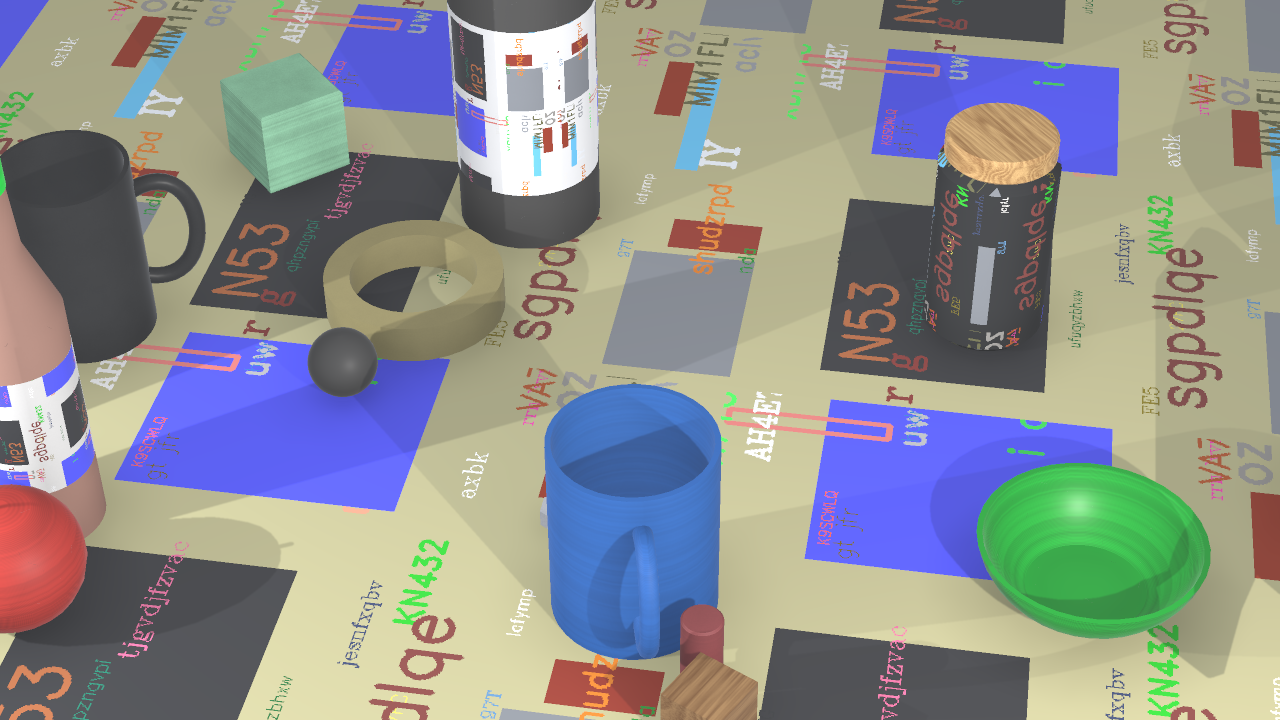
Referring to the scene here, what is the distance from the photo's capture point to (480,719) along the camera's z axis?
112.3 cm

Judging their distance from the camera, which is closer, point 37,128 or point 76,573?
point 76,573

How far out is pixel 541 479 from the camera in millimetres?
1257

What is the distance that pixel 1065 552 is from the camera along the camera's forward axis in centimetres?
120.5

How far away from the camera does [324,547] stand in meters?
1.217

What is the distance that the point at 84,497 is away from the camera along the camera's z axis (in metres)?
1.211

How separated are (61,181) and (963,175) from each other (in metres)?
0.524

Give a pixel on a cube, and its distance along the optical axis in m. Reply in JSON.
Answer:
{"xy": [285, 122], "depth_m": 1.442}

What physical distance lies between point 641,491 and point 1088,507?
237 mm

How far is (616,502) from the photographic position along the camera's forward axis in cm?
108.5

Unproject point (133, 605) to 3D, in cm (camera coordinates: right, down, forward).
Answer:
(-26.2, 12.7, 118.5)

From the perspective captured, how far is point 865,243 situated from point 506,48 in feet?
0.854

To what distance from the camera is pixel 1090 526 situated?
1211 mm

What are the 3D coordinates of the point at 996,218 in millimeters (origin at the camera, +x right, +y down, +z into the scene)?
(198, -79, 1272)

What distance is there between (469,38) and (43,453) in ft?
1.157

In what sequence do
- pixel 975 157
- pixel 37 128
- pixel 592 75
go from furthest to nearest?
pixel 37 128 > pixel 592 75 > pixel 975 157

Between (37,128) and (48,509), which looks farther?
(37,128)

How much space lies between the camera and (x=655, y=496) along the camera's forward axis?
1.086 metres
